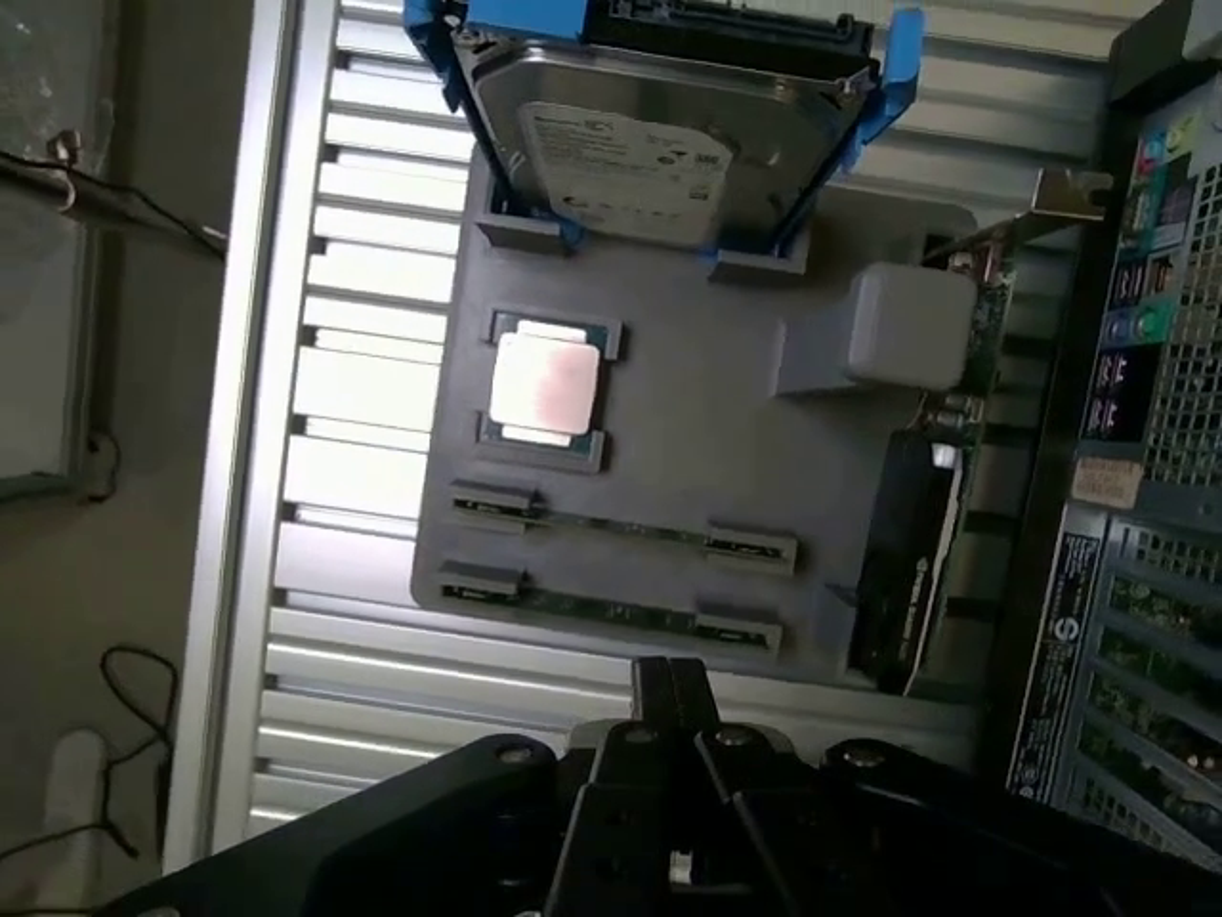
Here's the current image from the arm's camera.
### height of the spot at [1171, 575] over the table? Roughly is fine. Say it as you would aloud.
Six centimetres

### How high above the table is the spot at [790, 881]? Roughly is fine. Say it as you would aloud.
Twenty-six centimetres

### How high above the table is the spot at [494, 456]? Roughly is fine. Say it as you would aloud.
Two centimetres

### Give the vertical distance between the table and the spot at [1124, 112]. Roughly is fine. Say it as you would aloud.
Two centimetres

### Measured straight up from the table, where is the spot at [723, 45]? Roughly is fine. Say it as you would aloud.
Sixteen centimetres

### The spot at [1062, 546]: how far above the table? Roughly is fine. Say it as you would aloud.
Two centimetres

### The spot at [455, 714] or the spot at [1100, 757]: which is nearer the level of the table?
The spot at [455, 714]

